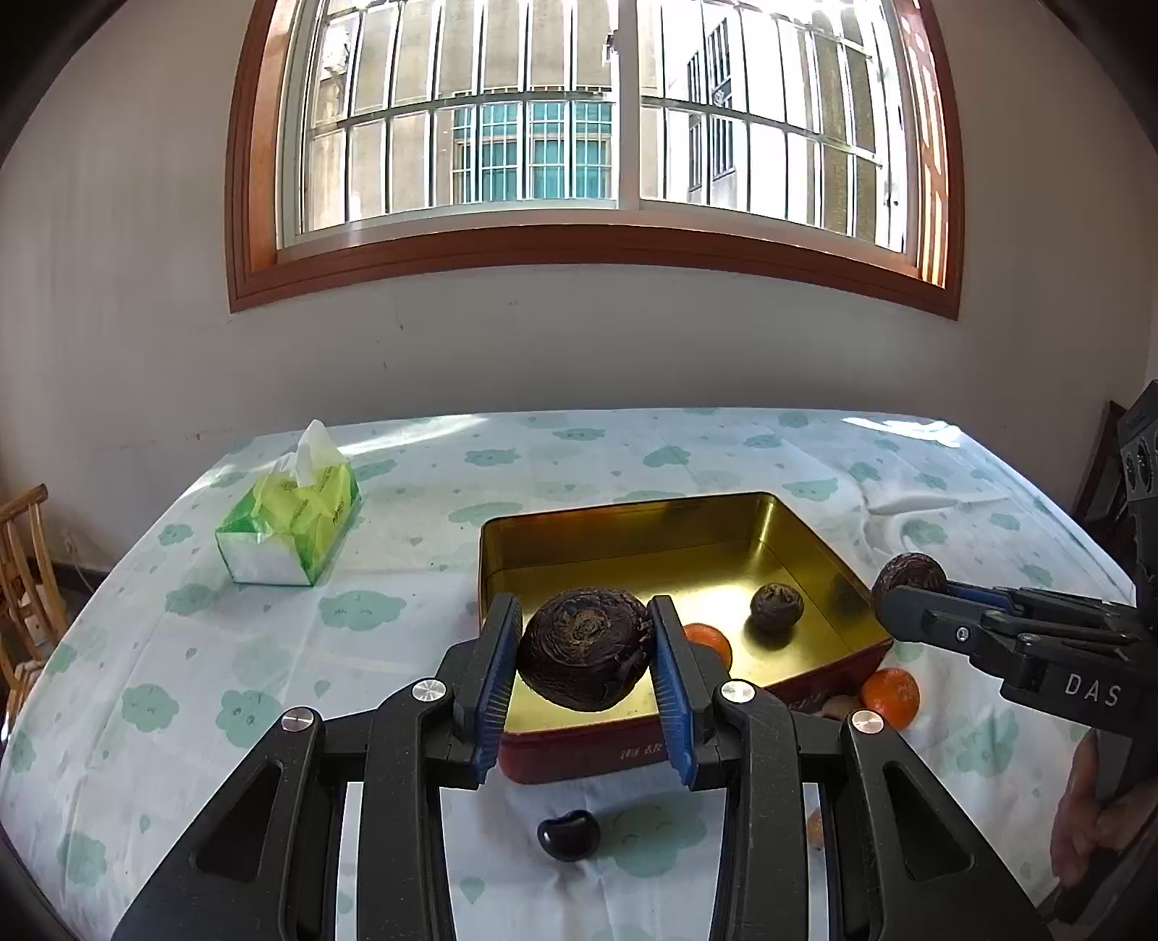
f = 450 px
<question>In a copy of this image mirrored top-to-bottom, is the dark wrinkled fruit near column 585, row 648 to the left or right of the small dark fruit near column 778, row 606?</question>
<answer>left</answer>
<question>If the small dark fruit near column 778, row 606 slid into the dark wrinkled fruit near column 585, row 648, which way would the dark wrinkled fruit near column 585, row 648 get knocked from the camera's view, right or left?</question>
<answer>left</answer>
